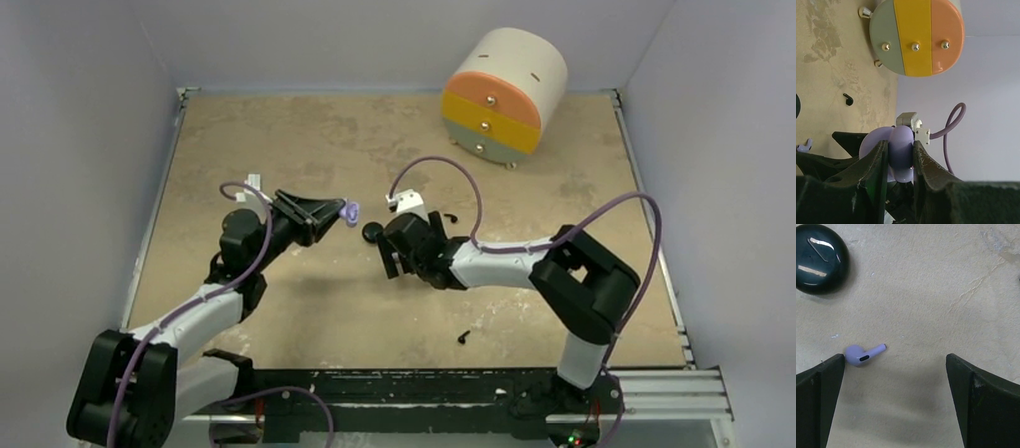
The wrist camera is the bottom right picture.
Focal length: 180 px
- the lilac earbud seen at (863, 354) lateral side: left
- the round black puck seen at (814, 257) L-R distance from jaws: left by 0.055 m
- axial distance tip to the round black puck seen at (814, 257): 0.040 m
